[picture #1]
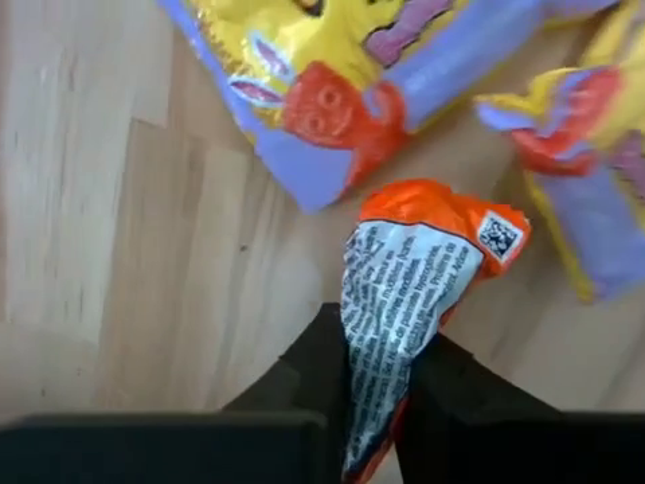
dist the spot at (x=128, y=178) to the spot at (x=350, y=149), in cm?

5.7

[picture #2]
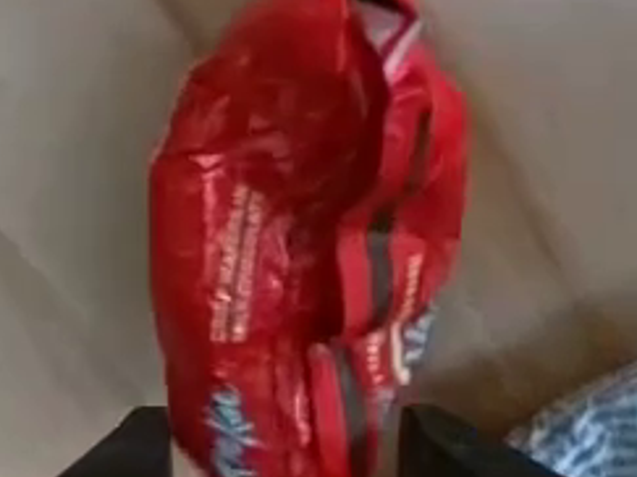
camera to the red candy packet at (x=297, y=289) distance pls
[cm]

8.7

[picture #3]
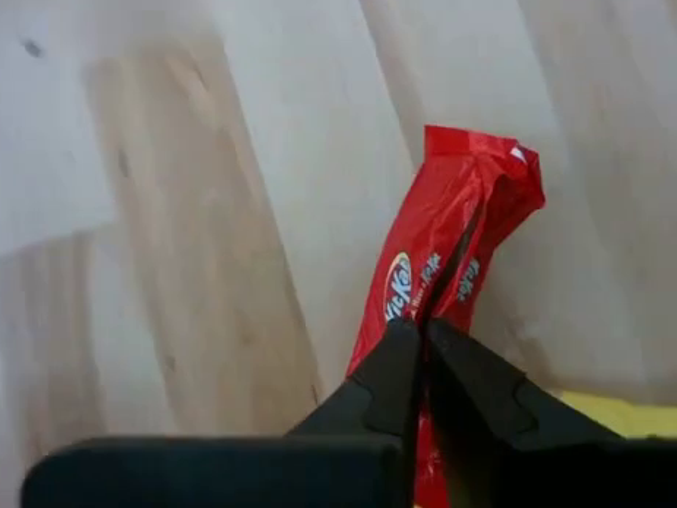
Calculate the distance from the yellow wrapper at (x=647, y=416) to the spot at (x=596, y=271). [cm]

4.2

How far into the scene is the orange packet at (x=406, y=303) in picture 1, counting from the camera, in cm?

8.0

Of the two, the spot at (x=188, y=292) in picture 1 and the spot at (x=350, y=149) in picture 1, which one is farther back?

spot at (x=188, y=292) in picture 1

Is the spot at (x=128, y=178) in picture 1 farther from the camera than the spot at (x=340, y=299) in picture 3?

no

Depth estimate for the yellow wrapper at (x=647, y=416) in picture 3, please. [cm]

12.2

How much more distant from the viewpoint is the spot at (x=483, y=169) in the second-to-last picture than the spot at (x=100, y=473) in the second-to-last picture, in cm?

2.4

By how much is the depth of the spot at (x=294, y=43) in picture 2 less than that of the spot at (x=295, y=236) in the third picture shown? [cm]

5.8

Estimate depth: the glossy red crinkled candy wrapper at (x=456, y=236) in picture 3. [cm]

10.2

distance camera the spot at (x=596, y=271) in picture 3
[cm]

13.3

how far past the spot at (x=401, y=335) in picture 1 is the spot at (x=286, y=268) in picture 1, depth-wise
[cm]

4.3

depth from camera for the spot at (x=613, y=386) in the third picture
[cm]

13.0

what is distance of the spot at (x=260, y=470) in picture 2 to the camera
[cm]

9.0

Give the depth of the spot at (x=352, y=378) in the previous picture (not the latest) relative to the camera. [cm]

9.1

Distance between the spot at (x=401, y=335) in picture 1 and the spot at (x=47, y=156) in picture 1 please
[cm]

9.4

